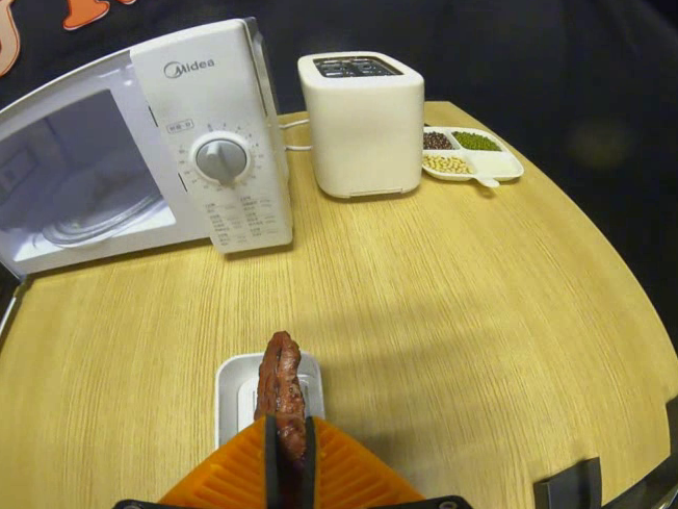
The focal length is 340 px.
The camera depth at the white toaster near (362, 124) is 306 millimetres.
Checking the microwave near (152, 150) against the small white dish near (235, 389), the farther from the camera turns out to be the microwave.
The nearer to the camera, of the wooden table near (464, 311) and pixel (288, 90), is the wooden table near (464, 311).
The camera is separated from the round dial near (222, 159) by 242 millimetres.
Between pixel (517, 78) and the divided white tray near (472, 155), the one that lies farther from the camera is pixel (517, 78).
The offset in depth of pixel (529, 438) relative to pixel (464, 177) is -210 millimetres.
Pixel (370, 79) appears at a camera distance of 275 millimetres.
